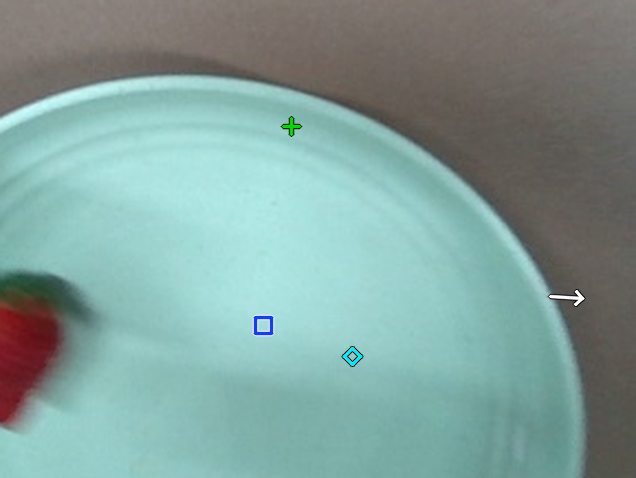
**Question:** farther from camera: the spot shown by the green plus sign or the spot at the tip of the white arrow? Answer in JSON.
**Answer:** {"answer": "spot at the tip of the white arrow"}

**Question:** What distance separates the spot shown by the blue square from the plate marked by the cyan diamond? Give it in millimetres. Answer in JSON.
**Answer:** {"answer_mm": 26}

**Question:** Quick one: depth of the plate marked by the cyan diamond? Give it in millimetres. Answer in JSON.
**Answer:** {"answer_mm": 236}

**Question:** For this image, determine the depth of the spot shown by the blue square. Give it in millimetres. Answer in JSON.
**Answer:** {"answer_mm": 233}

